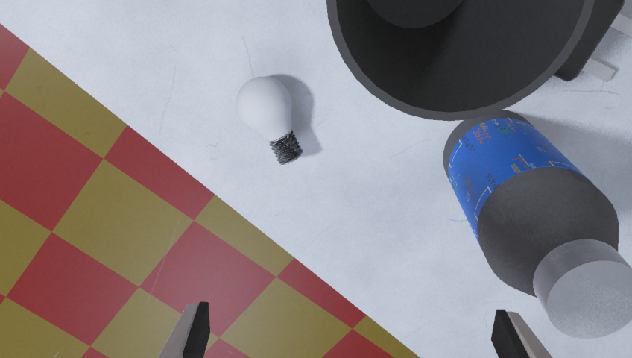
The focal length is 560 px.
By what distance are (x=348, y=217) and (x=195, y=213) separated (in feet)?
0.278

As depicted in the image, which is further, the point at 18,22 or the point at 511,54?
the point at 18,22

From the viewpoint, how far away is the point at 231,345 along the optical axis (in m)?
0.348

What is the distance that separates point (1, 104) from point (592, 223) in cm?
27.9

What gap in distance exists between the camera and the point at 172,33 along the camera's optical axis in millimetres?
270

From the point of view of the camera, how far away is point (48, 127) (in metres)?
0.292

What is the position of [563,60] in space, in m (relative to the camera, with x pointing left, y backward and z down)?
(-0.077, -0.174, -0.037)

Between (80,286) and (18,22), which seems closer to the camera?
(18,22)

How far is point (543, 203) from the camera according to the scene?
19.7cm

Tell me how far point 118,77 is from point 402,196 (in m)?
0.159

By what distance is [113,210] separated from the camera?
0.311m

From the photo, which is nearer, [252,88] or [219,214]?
[252,88]

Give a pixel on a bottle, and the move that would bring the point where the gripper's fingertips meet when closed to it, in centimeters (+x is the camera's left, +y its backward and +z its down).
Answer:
[541,223], offset (-7.0, -6.4, -1.7)

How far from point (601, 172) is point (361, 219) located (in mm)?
129

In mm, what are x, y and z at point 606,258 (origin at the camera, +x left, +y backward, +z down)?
(-89, -172, 24)

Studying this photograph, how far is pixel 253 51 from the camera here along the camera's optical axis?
27.3cm

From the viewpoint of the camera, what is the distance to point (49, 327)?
0.345 m

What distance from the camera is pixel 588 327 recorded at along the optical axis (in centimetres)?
18.1

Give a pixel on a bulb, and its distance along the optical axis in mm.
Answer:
(269,115), 259 mm
